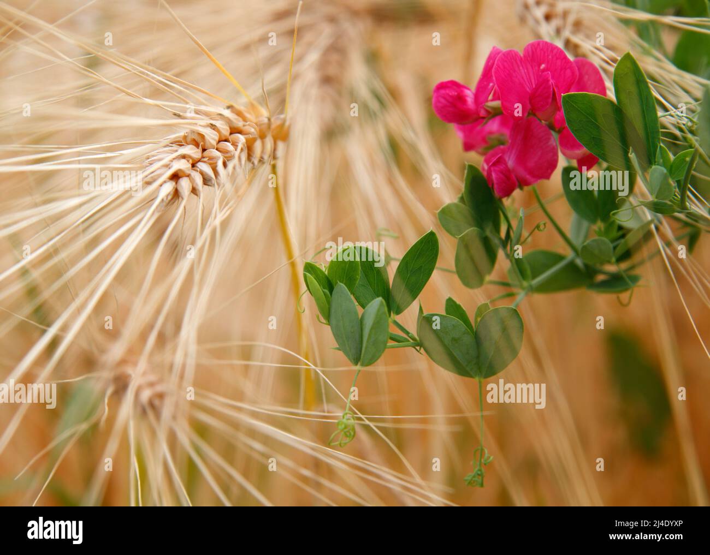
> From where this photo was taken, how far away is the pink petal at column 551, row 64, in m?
Roughly 0.198 meters.
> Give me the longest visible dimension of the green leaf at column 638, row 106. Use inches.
Around 1.2 inches, longest side.
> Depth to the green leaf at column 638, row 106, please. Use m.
Approximately 0.193 meters.
